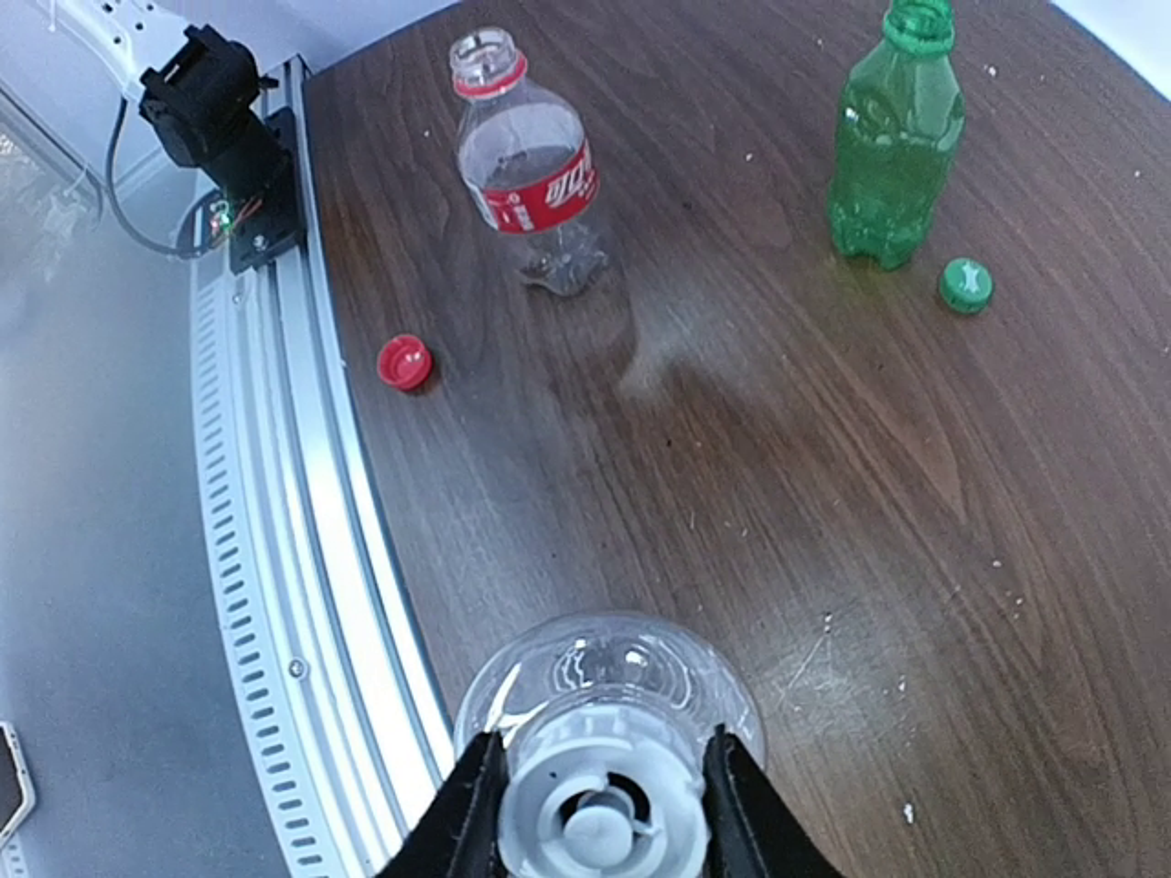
Horizontal move in the image needed to bring the red cap near (405, 361) to the bottle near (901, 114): right.
Since the white cap near (604, 796) won't move, the bottle must go to the left in the image to meet it.
To place the small green cap near (965, 284) at the red cap near (405, 361), the robot would have to move it horizontally to the left in the image.
Vertical direction in the photo, the white cap near (604, 796) to the bottle: up.
toward the bottle, the camera-relative depth direction for the red cap near (405, 361): closer
Vertical direction in the photo, the bottle to the small green cap near (965, 284): down.
With the bottle as reference, camera depth of the white cap near (604, 796): closer.
